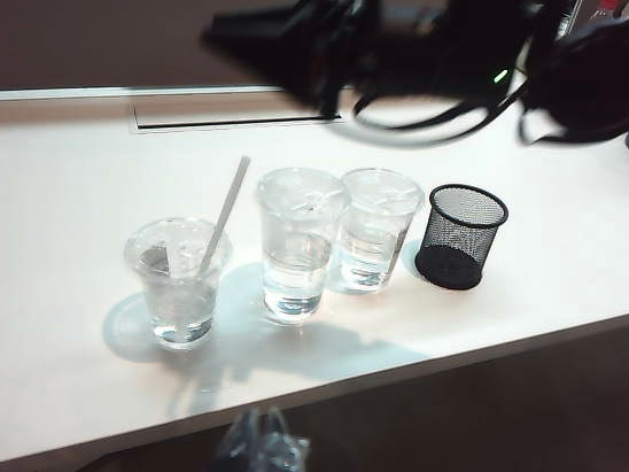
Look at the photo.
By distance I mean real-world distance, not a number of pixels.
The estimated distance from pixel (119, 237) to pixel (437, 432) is one hundred two centimetres.
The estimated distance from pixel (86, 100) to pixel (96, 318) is fifty-six centimetres.
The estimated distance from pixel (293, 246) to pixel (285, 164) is thirty-six centimetres.
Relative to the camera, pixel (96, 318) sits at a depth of fifty-four centimetres.
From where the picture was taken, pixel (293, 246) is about fifty centimetres away.
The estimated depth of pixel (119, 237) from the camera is sixty-five centimetres.
